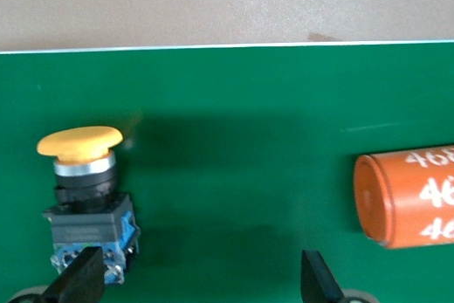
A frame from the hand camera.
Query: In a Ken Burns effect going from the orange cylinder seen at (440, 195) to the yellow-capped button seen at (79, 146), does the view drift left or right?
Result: Left
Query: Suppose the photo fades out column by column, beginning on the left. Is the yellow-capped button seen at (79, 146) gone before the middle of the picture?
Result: Yes
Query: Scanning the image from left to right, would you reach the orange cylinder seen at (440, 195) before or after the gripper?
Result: After
